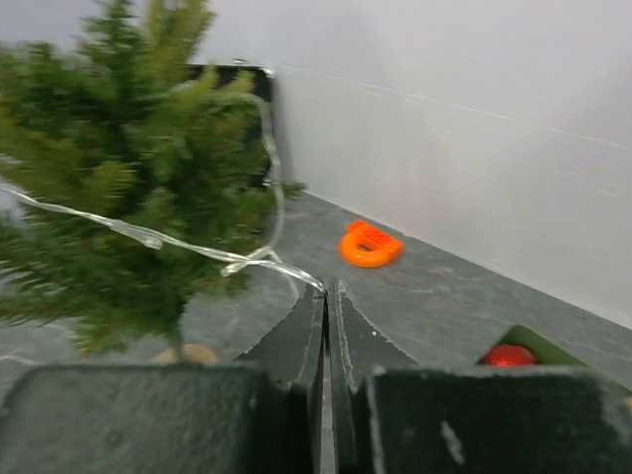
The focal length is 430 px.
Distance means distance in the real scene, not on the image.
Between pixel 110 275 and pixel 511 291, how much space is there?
1.786 feet

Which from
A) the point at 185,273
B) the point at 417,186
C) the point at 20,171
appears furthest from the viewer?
the point at 417,186

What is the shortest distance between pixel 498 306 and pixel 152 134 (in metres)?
0.522

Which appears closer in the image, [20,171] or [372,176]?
[20,171]

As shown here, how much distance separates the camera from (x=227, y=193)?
1.016 ft

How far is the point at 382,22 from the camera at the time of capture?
62.4 cm

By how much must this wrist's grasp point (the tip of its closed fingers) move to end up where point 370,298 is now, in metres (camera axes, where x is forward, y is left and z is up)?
(0.461, -0.075, -0.071)

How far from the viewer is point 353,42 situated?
2.189 ft

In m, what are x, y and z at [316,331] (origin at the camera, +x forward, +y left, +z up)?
(0.097, 0.000, -0.021)

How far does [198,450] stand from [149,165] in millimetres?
255

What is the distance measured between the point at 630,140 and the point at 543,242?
0.573ft

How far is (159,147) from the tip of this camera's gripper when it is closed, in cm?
16.1

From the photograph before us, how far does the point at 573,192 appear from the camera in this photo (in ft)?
1.820

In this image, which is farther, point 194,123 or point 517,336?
point 517,336

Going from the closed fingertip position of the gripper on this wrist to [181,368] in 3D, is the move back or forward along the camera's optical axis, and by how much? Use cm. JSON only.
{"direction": "back", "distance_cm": 11.5}

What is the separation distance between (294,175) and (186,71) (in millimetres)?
561

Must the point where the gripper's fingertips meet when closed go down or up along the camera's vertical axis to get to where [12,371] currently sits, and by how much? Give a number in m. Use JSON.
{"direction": "down", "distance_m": 0.138}

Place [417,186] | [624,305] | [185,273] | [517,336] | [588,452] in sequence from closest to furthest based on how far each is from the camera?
1. [588,452]
2. [185,273]
3. [517,336]
4. [624,305]
5. [417,186]

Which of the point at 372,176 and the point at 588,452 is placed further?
the point at 372,176

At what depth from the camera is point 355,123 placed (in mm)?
727

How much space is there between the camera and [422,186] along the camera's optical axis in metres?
0.698

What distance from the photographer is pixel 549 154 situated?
556 millimetres

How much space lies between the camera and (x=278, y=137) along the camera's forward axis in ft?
2.804

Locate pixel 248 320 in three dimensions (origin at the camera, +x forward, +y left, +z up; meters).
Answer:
(0.571, 0.089, -0.111)

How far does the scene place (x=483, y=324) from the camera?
57.1 centimetres

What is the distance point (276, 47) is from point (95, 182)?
597 millimetres

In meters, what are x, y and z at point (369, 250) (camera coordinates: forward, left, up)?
(0.701, -0.089, -0.022)
